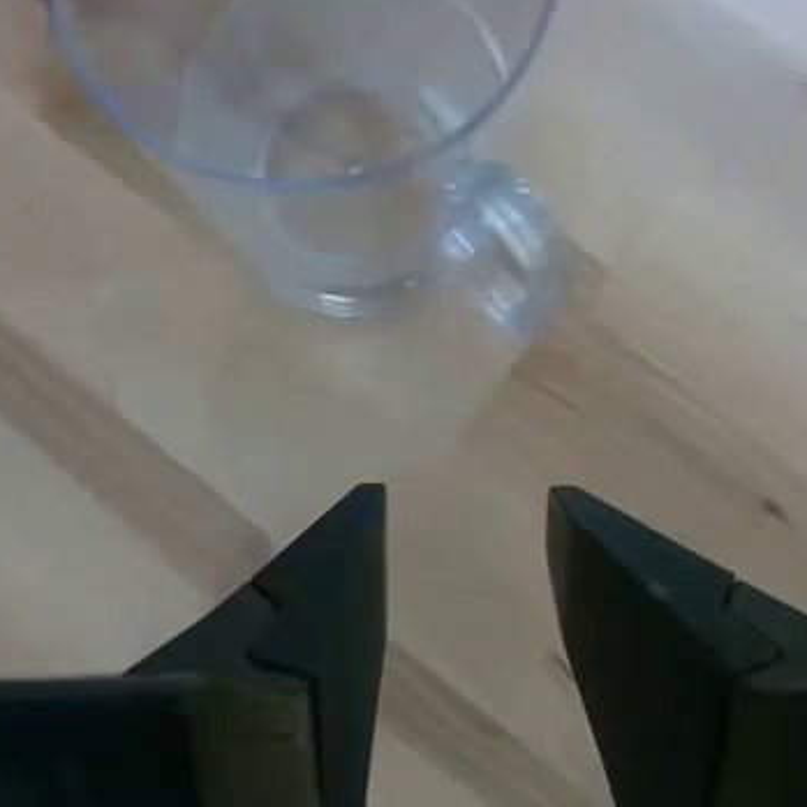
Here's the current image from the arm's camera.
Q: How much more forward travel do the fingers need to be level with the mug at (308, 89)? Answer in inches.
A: 4.4
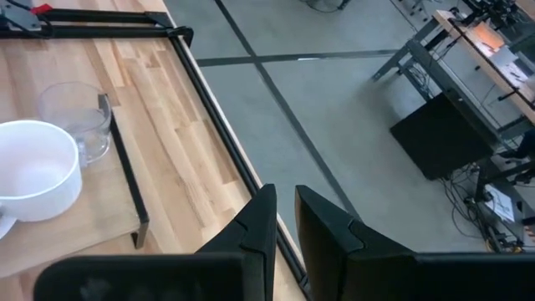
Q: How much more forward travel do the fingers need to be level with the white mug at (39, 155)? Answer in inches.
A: 6.9
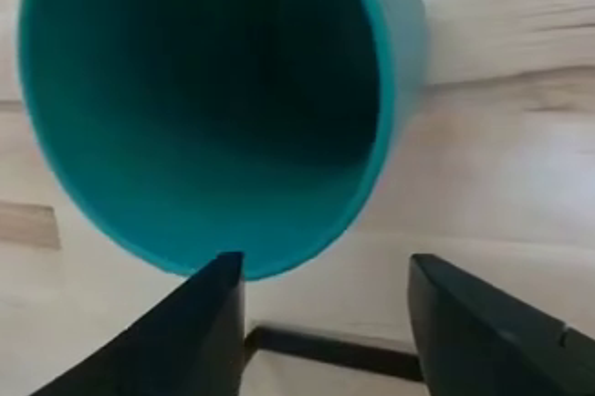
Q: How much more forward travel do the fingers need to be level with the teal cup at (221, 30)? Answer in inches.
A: 3.5
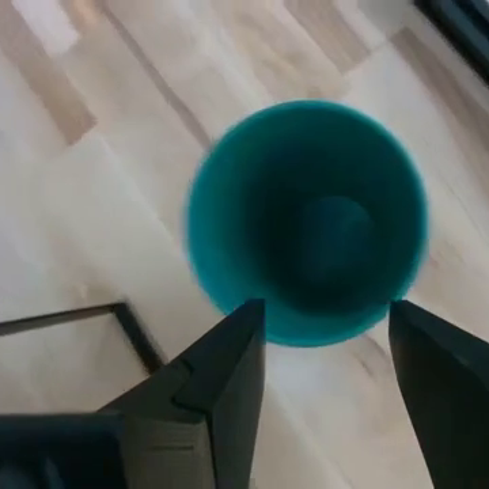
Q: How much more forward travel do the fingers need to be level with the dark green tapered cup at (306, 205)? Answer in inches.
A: 5.4
